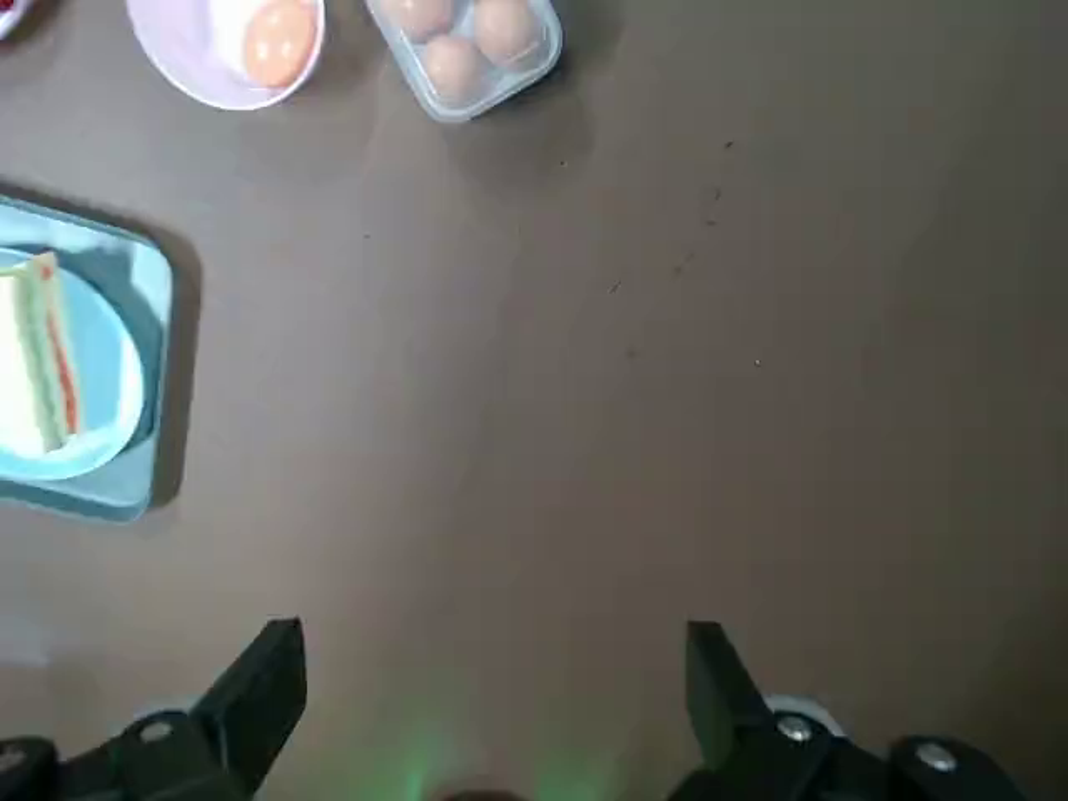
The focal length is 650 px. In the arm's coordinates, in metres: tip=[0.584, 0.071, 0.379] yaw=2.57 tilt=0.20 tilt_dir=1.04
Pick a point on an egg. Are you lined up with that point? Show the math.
Egg: pixel (506, 24)
Where the gripper would land: (522, 325)
Offset right in the picture: about -0.006 m
Offset up in the picture: about 0.197 m
Picture right, in the arm's axes = (cos(yaw), sin(yaw)) = (cos(2.57), sin(2.57)) = (-0.841, 0.541)
Picture up, in the arm's axes = (-sin(yaw), cos(yaw)) = (-0.541, -0.841)
Move = offset right * picture right + offset up * picture up = -0.006 * (-0.841, 0.541) + 0.197 * (-0.541, -0.841) = (-0.102, -0.169) m
New position = tip + move = (0.584, 0.071) + (-0.102, -0.169) = (0.482, -0.098) m
Distance to move = sqrt((-0.102)^2 + (-0.169)^2) = 0.197 m
Lined up (within 0.02 m)? 0.197 >= 0.02, so no
